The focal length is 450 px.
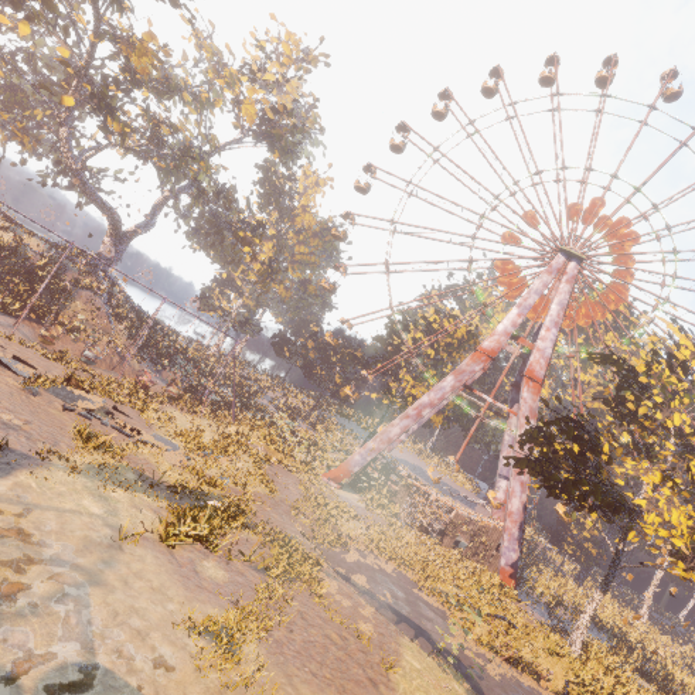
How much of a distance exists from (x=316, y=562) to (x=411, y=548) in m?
14.8

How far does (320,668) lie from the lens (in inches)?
458

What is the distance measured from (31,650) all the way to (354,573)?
598 inches

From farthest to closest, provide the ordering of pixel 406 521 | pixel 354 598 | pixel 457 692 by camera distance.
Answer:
1. pixel 406 521
2. pixel 354 598
3. pixel 457 692

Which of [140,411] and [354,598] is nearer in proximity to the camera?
[354,598]

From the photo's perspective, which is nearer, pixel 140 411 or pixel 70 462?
pixel 70 462

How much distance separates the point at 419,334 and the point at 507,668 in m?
34.6

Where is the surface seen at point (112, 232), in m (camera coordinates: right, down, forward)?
(-20.99, -10.18, 42.59)

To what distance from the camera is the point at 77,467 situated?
47.5 feet

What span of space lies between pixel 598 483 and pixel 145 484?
19.3 meters

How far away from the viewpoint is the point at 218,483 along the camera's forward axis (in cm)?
1992

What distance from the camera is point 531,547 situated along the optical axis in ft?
185

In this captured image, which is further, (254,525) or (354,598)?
(254,525)

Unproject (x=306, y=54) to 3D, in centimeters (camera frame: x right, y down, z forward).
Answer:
(-410, -3046, 4890)

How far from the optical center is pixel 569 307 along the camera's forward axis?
128ft

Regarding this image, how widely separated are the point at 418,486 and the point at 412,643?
20952 mm

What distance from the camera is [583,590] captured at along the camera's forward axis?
5096 centimetres

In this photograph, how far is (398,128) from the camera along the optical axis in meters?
47.3

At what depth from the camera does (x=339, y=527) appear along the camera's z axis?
82.1ft

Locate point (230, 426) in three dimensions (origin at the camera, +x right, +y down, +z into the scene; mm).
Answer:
(-8743, 6080, 34542)

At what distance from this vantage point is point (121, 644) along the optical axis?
9.02 metres

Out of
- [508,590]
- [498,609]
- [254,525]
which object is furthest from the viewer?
[508,590]

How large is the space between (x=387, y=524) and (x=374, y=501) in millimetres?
2264
